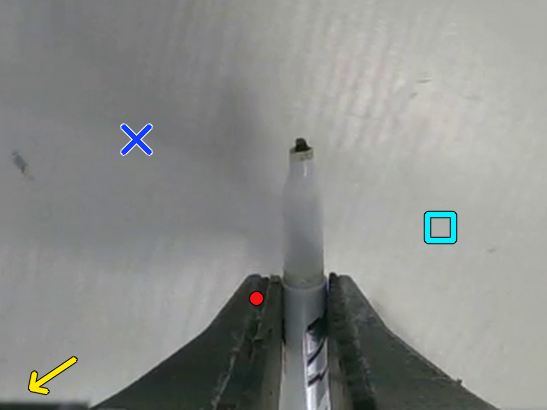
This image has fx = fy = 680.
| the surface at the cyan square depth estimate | 17.7 cm |
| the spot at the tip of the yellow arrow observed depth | 17.6 cm |
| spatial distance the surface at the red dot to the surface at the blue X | 5.4 cm |
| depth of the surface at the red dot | 12.5 cm |
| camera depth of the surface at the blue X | 15.7 cm |
